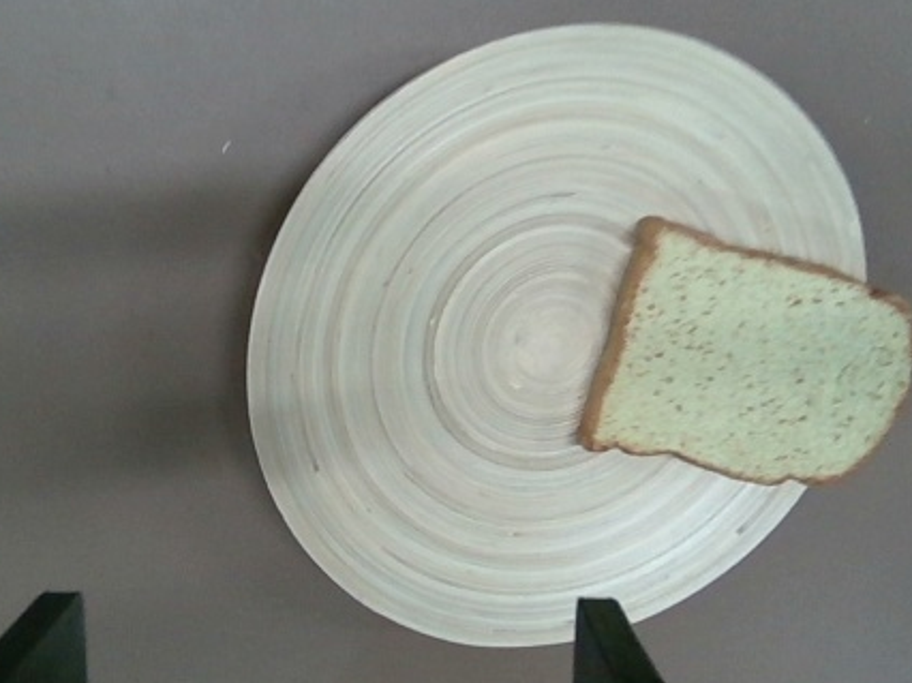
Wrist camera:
teleop here, will the bread fit between the pads at 0.1 m open? (Y/N)
Answer: N
If I'm looking through this camera, how far away is the bread (meters)? Roughly is fine. Leave out the unit.
Answer: 0.39
Between the plate seen at (448,257) and the bread seen at (756,367), how far is it (meters)? Roughly is fine. Leave out the unit.
Answer: 0.16
